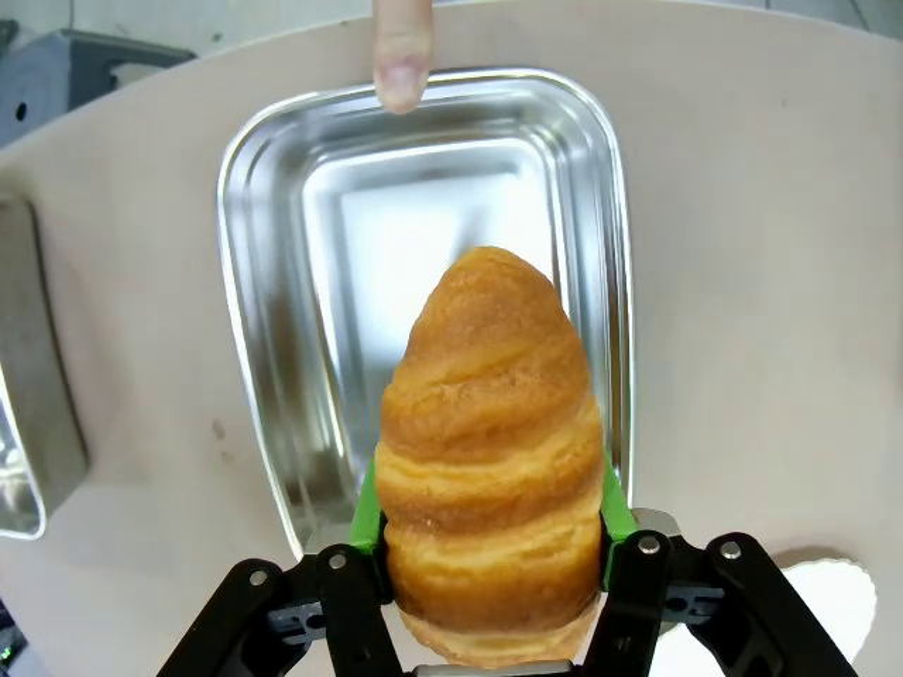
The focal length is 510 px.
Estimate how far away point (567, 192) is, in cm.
19.0
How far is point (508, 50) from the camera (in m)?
0.184
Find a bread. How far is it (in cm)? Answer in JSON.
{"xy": [490, 461], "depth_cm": 10.1}
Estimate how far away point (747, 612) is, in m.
0.077
